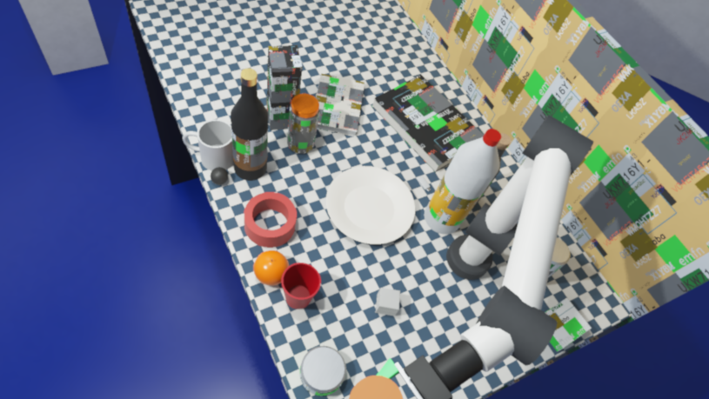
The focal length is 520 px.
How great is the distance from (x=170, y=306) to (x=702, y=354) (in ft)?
7.14

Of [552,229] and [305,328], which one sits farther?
[305,328]

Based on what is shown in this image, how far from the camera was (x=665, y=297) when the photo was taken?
1.07 metres

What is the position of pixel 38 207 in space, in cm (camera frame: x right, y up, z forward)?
(-126.2, -3.1, 206.9)

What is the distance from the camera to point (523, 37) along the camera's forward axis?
1.19m

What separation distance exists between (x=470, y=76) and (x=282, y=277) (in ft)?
2.56

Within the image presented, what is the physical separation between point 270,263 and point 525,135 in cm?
70.3

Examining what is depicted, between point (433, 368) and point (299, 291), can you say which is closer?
point (433, 368)

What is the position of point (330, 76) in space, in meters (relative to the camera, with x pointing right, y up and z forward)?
(-0.064, 0.323, 1.367)

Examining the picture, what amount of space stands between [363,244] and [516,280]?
47.5cm

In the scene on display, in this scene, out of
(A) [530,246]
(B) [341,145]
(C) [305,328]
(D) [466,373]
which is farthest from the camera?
(B) [341,145]

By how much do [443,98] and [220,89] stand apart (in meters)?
0.58

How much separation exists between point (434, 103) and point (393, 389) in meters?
0.90

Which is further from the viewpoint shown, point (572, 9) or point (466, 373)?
point (572, 9)

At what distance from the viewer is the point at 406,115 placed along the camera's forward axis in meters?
1.33

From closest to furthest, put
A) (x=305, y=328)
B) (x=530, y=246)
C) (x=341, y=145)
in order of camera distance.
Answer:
(x=530, y=246) → (x=305, y=328) → (x=341, y=145)

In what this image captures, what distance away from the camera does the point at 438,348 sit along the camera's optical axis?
1053 mm

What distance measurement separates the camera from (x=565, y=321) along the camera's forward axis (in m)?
1.10

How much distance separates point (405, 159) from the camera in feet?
4.23

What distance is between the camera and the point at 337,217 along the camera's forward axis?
115.5 cm

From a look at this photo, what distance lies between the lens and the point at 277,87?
114.6cm

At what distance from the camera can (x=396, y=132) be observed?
4.363 feet

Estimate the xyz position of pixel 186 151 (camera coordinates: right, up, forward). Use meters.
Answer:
(-0.671, 0.191, 2.073)
